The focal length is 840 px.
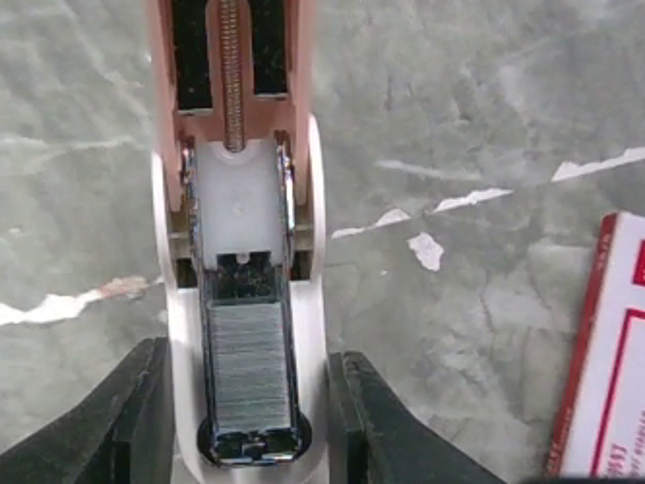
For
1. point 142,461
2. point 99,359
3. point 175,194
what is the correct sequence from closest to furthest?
point 142,461 < point 175,194 < point 99,359

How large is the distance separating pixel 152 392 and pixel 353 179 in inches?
3.48

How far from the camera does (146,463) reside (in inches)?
4.21

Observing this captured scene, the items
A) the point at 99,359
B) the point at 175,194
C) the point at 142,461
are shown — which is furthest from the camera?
the point at 99,359

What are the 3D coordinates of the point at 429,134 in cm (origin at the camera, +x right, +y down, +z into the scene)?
(2.4, -2.5, 19.5)

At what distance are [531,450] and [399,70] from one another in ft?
0.300

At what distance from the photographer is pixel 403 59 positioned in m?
0.196

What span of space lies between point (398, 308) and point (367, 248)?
0.050 ft

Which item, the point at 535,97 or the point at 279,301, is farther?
the point at 535,97

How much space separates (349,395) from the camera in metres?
0.114

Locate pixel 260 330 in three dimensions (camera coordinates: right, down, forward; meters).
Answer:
(-0.010, 0.014, 0.137)

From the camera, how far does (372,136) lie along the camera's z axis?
0.194 metres

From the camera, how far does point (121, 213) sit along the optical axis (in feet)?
0.620

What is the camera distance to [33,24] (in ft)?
0.629

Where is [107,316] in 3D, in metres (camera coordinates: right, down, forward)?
(-0.048, 0.017, 0.186)

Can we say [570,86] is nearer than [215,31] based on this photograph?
No

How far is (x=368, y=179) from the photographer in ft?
0.633

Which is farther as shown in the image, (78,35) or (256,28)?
(78,35)

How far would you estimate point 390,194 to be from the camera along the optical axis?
193 mm

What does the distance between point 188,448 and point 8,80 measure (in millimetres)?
100

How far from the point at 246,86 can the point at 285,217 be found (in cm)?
2.2

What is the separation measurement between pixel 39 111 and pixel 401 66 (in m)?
0.084

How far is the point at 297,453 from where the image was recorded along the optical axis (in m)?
0.141
